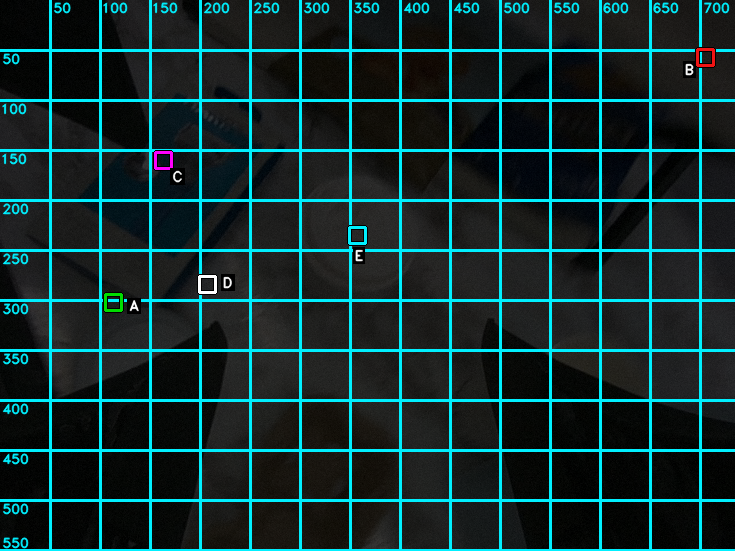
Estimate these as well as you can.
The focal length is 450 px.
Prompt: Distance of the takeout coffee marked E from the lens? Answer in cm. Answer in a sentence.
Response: I'd estimate 31.2 centimeters.

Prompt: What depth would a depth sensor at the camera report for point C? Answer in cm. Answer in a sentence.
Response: The depth is 37.9 centimeters.

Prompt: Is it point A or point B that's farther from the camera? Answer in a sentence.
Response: The more distant is point A.

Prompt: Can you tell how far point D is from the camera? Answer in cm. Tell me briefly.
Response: Looks like 38.9 centimeters.

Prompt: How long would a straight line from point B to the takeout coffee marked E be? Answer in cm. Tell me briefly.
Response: Close to 26.2 centimeters.

